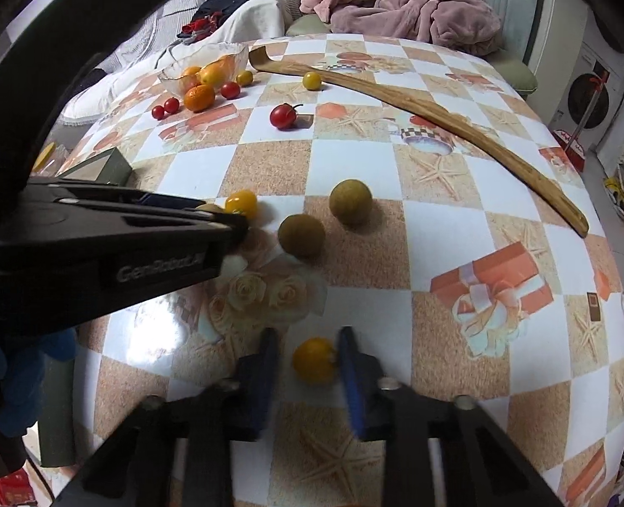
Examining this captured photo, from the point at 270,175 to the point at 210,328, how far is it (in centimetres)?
11.6

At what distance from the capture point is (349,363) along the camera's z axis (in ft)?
0.313

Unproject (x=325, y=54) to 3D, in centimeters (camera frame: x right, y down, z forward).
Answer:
(2.3, -31.0, 31.3)

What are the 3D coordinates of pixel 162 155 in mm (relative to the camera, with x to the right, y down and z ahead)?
(-150, -102, 218)

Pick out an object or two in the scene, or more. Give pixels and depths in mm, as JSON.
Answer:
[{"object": "small orange-yellow cherry tomato", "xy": [315, 359], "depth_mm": 107}]

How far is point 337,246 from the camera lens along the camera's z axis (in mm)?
152

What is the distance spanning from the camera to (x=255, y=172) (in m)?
0.187

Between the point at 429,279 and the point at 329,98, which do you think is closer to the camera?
the point at 429,279

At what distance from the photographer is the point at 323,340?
0.114 metres

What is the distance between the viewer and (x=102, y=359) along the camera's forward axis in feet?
0.408

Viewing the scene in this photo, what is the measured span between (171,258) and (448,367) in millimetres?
135

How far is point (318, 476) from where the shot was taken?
0.300 ft

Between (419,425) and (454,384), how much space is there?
7.0 cm

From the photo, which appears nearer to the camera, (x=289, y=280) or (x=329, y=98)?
(x=289, y=280)

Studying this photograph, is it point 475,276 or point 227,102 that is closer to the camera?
point 475,276

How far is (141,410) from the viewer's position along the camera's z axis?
0.190 feet

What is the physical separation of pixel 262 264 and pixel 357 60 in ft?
1.107

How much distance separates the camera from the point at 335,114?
22.1 cm
